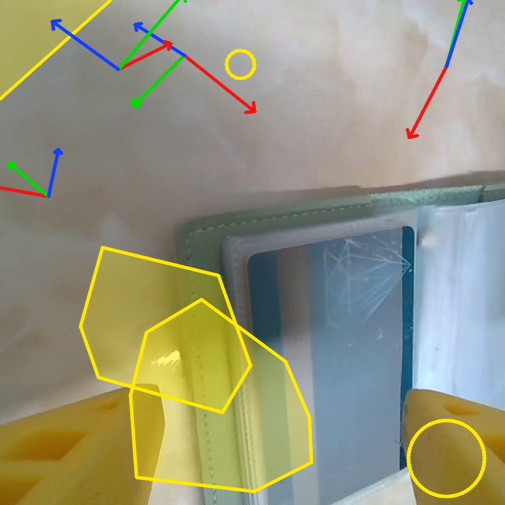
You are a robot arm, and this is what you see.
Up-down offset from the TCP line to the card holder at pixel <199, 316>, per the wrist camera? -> Nudge it 0.9 centimeters up.
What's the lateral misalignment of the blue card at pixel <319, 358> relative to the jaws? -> Approximately 1.0 centimeters to the right.
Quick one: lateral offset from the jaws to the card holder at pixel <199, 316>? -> Roughly 2.2 centimeters to the left for the card holder at pixel <199, 316>.
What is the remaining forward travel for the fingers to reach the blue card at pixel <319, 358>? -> That'd be 2.7 centimeters.
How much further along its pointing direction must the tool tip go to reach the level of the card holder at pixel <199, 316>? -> Roughly 2.2 centimeters ahead of the tips.
